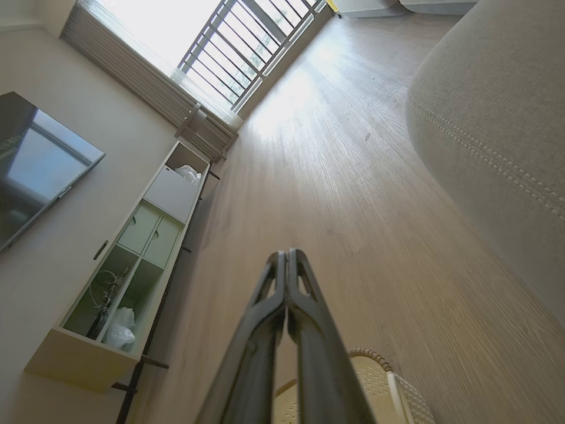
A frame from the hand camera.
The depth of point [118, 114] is 2.70 metres.
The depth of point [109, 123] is 2.54 metres.
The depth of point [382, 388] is 0.41 metres.
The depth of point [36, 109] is 1.98 metres.
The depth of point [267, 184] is 1.62 metres.
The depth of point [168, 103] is 3.12 metres.
